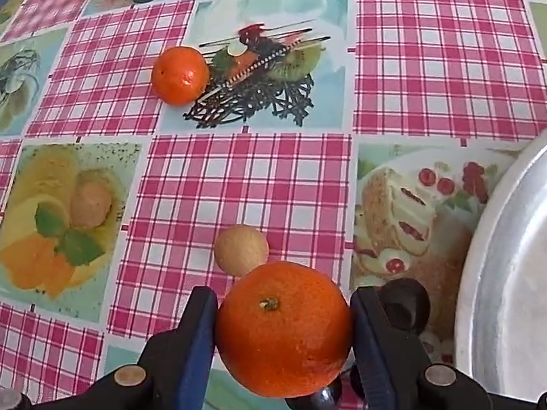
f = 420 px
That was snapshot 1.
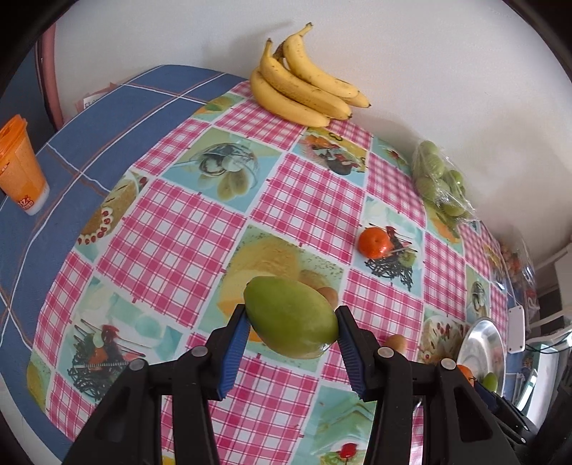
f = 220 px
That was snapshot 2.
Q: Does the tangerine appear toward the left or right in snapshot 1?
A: left
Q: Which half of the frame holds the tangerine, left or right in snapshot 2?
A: right
